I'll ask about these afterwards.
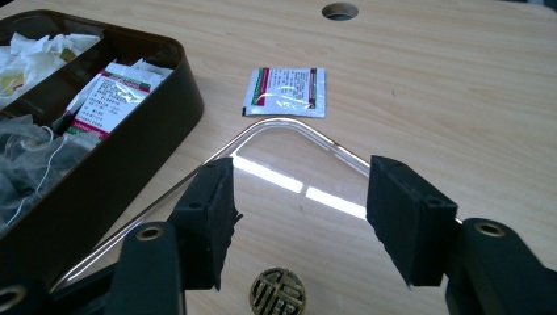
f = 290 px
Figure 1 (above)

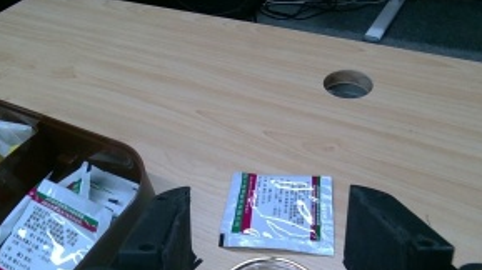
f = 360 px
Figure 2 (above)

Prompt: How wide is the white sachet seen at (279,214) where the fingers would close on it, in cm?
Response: 8.4 cm or so.

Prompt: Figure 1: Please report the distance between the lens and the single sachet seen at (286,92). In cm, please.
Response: It's 29.8 cm away.

